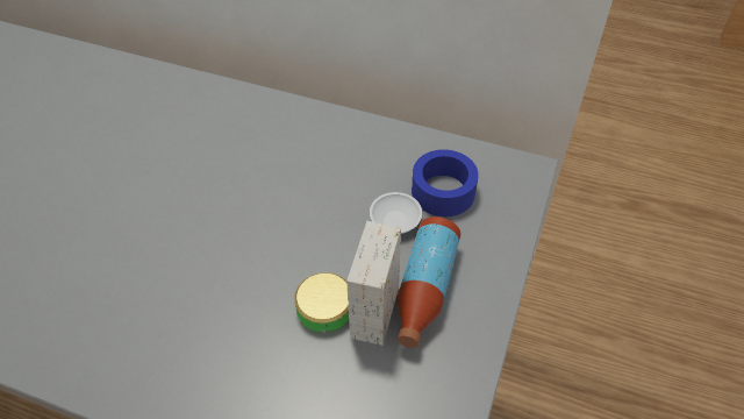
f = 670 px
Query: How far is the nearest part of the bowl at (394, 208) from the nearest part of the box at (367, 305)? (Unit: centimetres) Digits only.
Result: 8.3
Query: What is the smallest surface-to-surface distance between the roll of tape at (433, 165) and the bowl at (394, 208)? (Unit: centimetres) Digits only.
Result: 0.6
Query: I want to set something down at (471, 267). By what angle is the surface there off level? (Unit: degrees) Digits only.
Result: 0
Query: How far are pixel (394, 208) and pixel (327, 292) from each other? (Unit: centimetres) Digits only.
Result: 21.1
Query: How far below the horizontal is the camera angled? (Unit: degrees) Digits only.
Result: 50
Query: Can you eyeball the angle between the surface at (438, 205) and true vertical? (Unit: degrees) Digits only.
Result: 0
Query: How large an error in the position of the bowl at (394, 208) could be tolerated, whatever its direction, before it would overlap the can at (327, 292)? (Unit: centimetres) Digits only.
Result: 11.2
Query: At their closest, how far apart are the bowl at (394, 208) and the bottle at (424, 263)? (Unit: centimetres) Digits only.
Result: 1.1
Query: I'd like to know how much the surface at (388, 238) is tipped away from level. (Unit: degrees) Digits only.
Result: 0
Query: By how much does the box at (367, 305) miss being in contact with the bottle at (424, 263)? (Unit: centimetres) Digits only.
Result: 0.5
